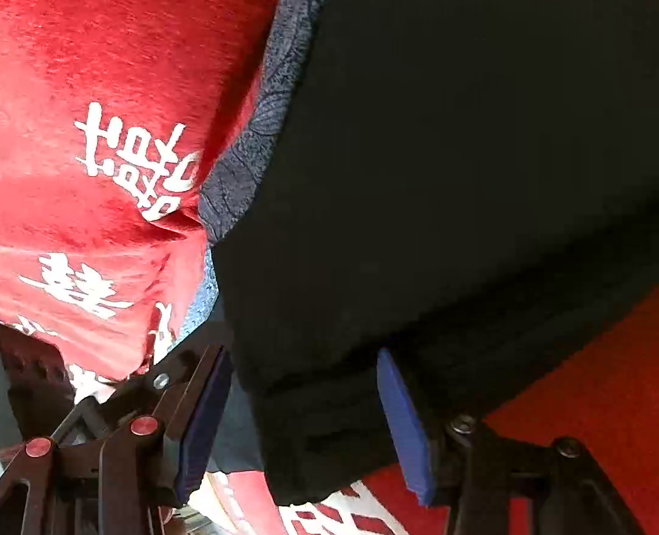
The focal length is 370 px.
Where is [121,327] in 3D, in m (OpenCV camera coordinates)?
(-0.398, 0.119, 0.638)

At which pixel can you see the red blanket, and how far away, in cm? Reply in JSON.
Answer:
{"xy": [38, 28], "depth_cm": 17.0}

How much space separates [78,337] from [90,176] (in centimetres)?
53.4

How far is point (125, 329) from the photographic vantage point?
0.648 meters

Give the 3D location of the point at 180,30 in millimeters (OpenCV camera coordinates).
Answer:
(-95, -156, 196)

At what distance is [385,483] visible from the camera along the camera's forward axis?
0.567 ft

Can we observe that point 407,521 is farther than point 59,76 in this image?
No

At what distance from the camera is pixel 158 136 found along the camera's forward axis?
0.280m

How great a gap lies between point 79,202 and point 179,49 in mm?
268

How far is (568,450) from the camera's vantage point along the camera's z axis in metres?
0.069

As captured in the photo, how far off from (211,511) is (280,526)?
0.918 ft

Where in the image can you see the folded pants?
[493,119]

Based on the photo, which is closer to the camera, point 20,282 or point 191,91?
point 191,91

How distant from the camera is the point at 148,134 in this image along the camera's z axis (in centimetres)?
28.1

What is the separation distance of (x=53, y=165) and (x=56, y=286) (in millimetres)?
273

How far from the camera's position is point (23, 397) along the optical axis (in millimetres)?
142

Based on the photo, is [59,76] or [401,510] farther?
[59,76]

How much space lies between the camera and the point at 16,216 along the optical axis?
1.189 ft

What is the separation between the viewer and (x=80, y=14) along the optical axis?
0.171 m
